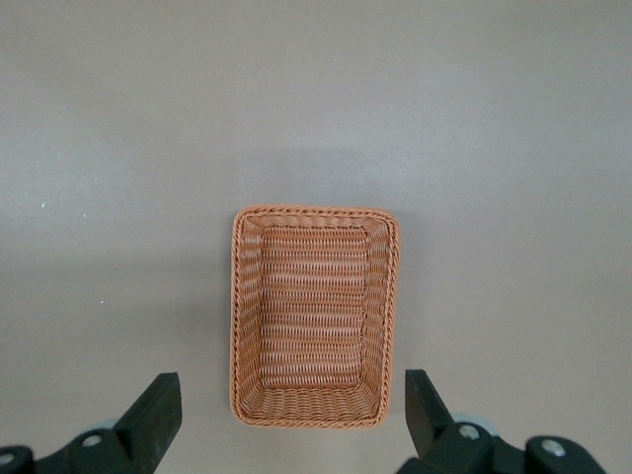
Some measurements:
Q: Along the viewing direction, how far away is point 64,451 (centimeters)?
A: Roughly 10.1 cm
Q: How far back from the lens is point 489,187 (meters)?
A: Roughly 0.608 m
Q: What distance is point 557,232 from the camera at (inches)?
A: Roughly 24.3 in
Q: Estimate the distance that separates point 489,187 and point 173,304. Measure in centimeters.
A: Roughly 54.7 cm
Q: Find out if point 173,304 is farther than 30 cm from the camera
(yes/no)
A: Yes
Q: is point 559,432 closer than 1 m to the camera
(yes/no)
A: Yes
